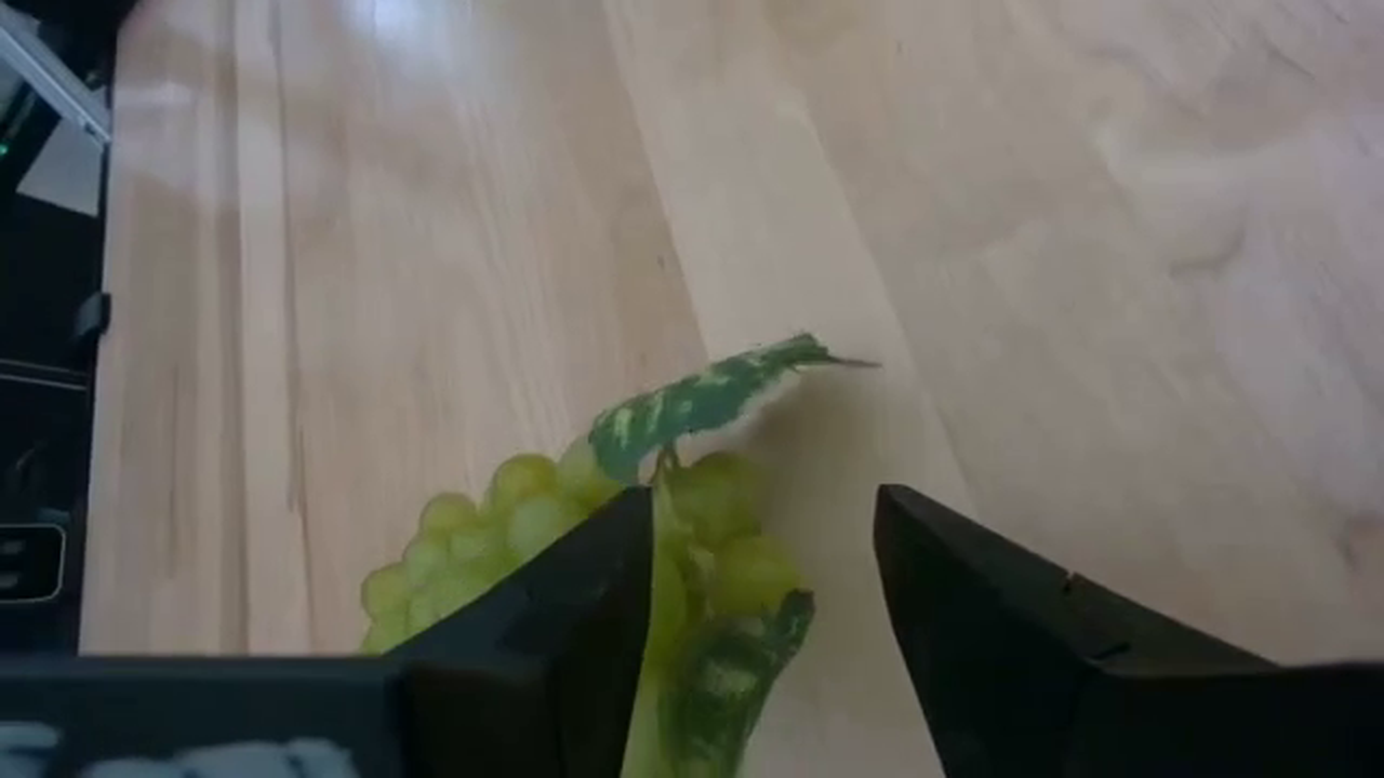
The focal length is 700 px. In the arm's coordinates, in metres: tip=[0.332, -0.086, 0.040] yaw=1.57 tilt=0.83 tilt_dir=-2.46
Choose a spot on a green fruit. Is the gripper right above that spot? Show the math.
Green fruit: pixel (546, 517)
Spot straight below the gripper: (875, 528)
Error right in the picture ≈ -0.043 m
Error up in the picture ≈ 0.001 m
Picture right, in the arm's axes = (cos(yaw), sin(yaw)) = (cos(1.57), sin(1.57)) = (0.001, 1.000)
Picture up, in the arm's axes = (-sin(yaw), cos(yaw)) = (-1.000, 0.001)
Move = error right · picture right + error up · picture up = -0.043 · (0.001, 1.000) + 0.001 · (-1.000, 0.001) = (-0.001, -0.043) m
Target = tip + move = (0.332, -0.086) + (-0.001, -0.043) = (0.331, -0.129) m
Distance to move = √((-0.001)² + (-0.043)²) = 0.043 m
Lined up (within 0.02 m)? 0.043 ≥ 0.02, so no
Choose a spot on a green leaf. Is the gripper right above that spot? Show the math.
Green leaf: pixel (699, 403)
Spot straight below the gripper: (875, 528)
Error right in the picture ≈ -0.017 m
Error up in the picture ≈ 0.022 m
Picture right, in the arm's axes = (cos(yaw), sin(yaw)) = (cos(1.57), sin(1.57)) = (0.001, 1.000)
Picture up, in the arm's axes = (-sin(yaw), cos(yaw)) = (-1.000, 0.001)
Move = error right · picture right + error up · picture up = -0.017 · (0.001, 1.000) + 0.022 · (-1.000, 0.001) = (-0.022, -0.017) m
Target = tip + move = (0.332, -0.086) + (-0.022, -0.017) = (0.310, -0.103) m
Distance to move = √((-0.022)² + (-0.017)²) = 0.028 m
Lined up (within 0.02 m)? 0.028 ≥ 0.02, so no
